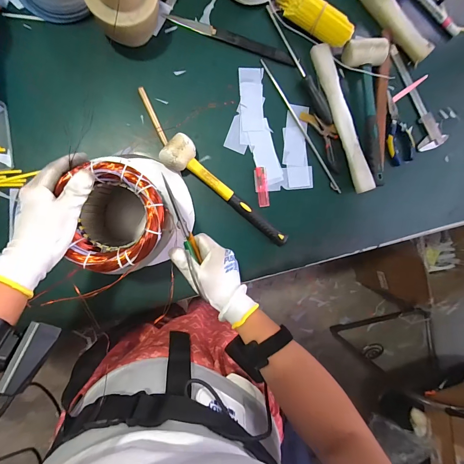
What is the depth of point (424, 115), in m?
0.600
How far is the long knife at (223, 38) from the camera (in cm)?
54.2
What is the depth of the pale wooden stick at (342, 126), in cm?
56.6
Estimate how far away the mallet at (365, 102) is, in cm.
56.8
